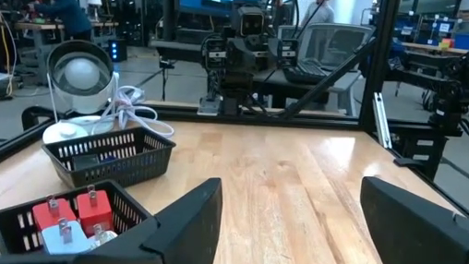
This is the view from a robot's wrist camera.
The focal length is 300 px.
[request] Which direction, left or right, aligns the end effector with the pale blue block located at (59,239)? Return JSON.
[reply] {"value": "left"}
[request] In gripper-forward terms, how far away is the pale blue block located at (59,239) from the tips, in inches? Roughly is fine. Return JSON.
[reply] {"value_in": 4}
